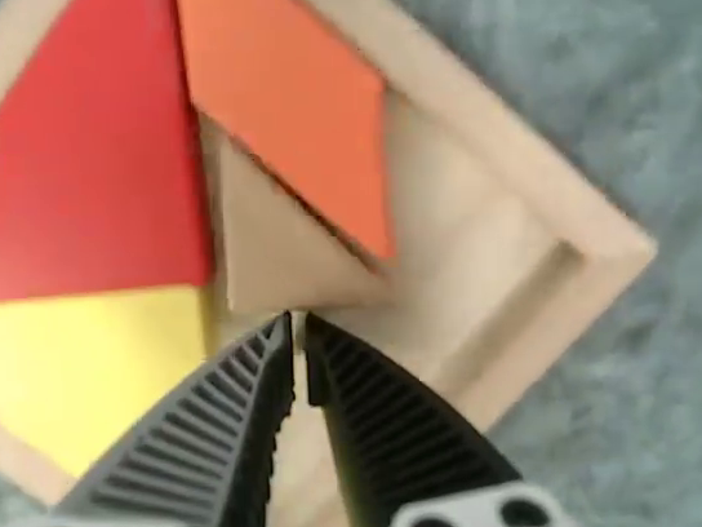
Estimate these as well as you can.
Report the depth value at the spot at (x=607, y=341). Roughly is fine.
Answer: 12 centimetres.
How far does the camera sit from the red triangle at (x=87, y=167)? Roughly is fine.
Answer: 11 centimetres.
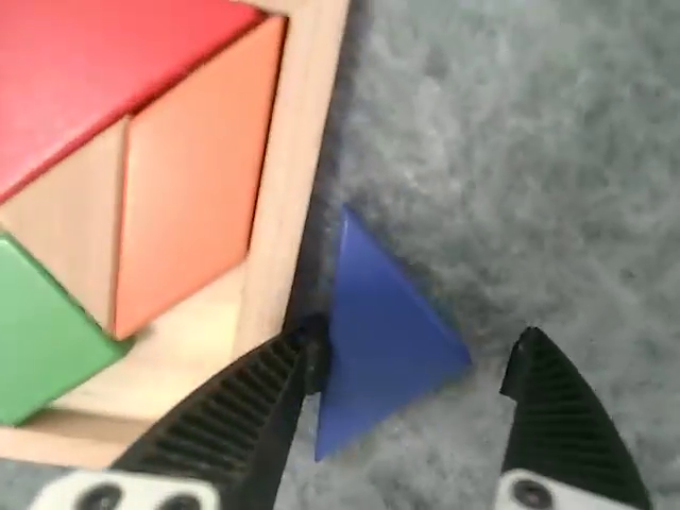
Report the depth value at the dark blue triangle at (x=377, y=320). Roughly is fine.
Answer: 11 centimetres.
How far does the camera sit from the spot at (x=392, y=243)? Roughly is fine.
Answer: 11 centimetres.
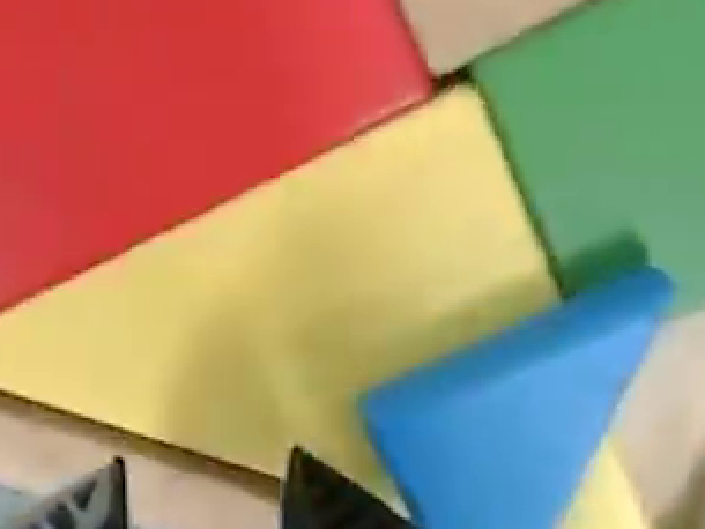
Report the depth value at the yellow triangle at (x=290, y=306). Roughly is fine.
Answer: 12 centimetres.
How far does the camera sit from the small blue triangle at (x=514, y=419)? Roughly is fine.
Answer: 12 centimetres.
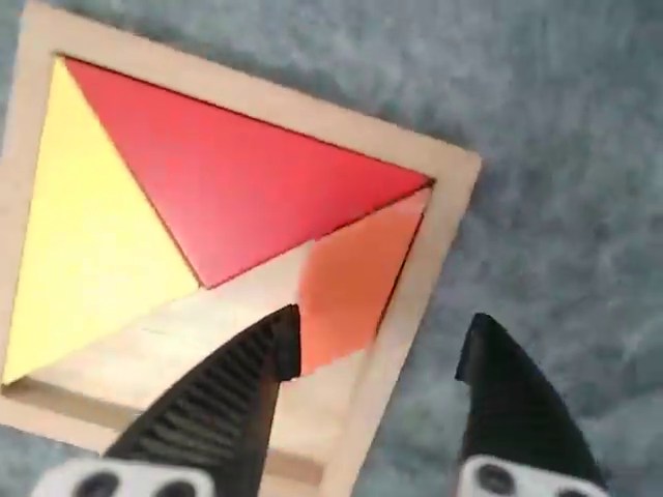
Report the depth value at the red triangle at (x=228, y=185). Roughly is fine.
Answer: 12 centimetres.
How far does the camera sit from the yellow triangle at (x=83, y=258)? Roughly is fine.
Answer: 13 centimetres.
